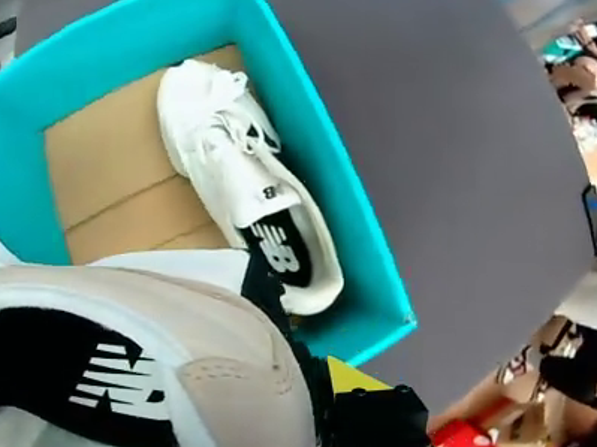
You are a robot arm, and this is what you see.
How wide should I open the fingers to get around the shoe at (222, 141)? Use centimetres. The shoe at (222, 141): about 7.3 centimetres.
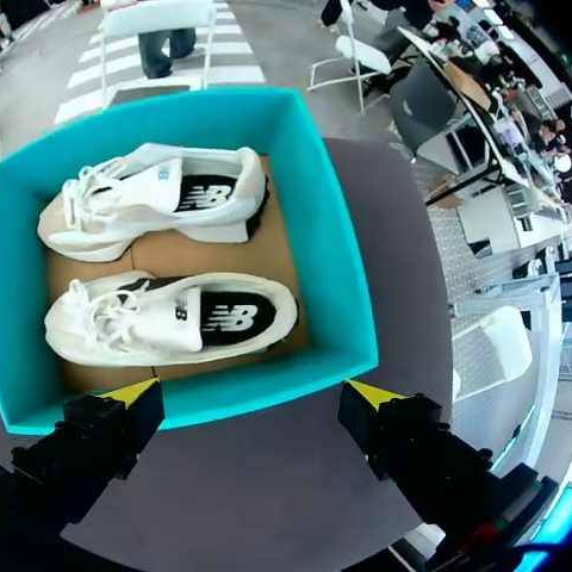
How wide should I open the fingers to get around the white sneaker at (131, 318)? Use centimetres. The white sneaker at (131, 318): about 7.6 centimetres.
